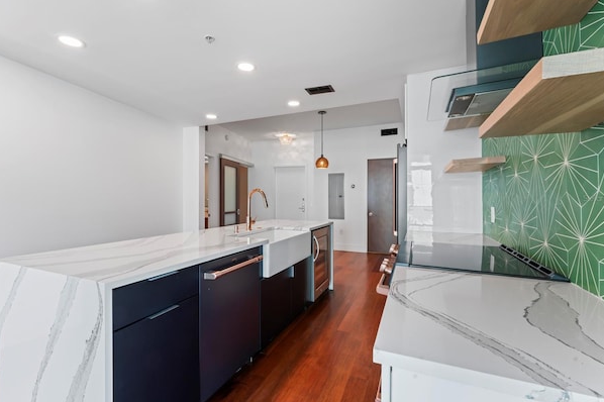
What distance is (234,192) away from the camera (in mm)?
6661

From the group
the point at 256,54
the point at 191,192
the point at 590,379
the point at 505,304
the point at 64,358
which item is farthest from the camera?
the point at 191,192

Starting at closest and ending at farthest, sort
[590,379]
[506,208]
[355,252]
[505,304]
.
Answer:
1. [590,379]
2. [505,304]
3. [506,208]
4. [355,252]

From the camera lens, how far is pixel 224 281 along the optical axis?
1629 millimetres

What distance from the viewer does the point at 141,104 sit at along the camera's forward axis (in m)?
3.54

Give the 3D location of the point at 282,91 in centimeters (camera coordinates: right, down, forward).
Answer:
(-23, -125, 313)

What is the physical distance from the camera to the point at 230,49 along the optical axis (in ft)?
7.31

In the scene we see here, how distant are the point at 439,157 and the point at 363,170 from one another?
3.49m

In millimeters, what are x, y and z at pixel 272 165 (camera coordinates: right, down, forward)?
(-784, -936, 7141)

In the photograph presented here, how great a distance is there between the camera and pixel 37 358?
1.14 meters

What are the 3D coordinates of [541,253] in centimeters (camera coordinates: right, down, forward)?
(111, 24, 131)

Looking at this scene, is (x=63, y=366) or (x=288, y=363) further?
(x=288, y=363)

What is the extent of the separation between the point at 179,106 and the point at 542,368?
405 centimetres

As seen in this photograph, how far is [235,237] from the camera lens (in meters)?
2.16

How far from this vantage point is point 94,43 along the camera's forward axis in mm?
2122

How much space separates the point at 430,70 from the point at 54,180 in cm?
390

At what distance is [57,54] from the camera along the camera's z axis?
229 cm

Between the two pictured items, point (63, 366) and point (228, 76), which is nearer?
point (63, 366)

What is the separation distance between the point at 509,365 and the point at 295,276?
7.33 feet

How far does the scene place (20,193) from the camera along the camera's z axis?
249cm

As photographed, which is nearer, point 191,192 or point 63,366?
point 63,366

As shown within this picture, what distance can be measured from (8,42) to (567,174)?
3.69 meters

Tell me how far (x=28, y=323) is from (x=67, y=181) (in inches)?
90.9
